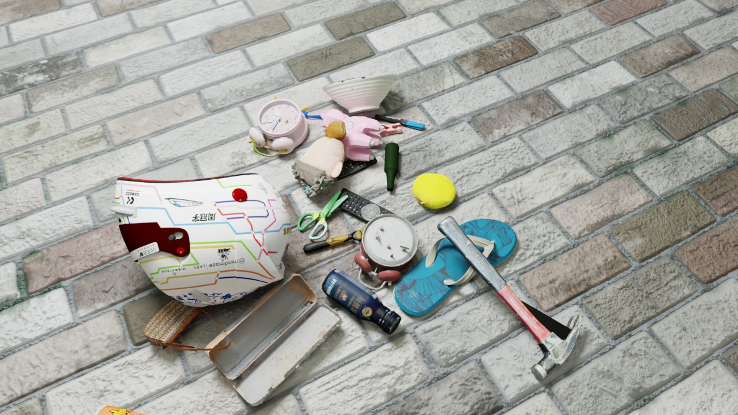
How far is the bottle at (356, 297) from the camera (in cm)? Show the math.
Opposite edges: (326, 277), (397, 326)
True size: about 16.3 cm
Size in pixels = sqrt((397 - 326)^2 + (326 - 277)^2) = 86 px
Focal length: about 530 px
Distance = focal length * true size / size in pixels = 530 * 16.3 / 86 = 100.5 cm
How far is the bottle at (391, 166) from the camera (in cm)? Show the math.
Opposite edges: (392, 142), (390, 191)
True size: about 11.1 cm
Size in pixels = sqrt((392 - 390)^2 + (191 - 142)^2) = 49 px
Distance = focal length * true size / size in pixels = 530 * 11.1 / 49 = 120.1 cm
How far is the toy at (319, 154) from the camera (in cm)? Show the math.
Opposite edges: (344, 123), (294, 177)
True size: about 15.7 cm
Size in pixels = sqrt((344 - 294)^2 + (177 - 123)^2) = 74 px
Distance = focal length * true size / size in pixels = 530 * 15.7 / 74 = 112.4 cm
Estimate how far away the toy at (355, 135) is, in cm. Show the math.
Opposite edges: (322, 124), (381, 125)
True size: about 13.6 cm
Size in pixels = sqrt((381 - 322)^2 + (125 - 124)^2) = 59 px
Distance = focal length * true size / size in pixels = 530 * 13.6 / 59 = 122.2 cm
